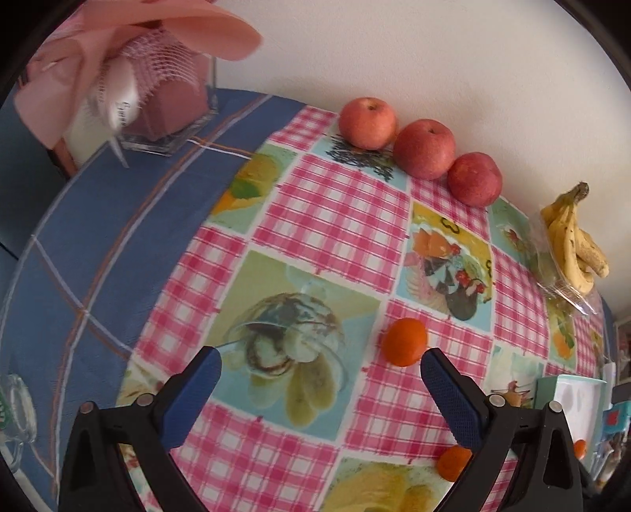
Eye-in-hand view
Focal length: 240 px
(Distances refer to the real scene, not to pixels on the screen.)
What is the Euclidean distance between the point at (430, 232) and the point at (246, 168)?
about 195 millimetres
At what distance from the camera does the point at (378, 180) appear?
about 239 millimetres
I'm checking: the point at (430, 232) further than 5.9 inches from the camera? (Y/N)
Y
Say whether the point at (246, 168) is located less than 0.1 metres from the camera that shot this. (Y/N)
N
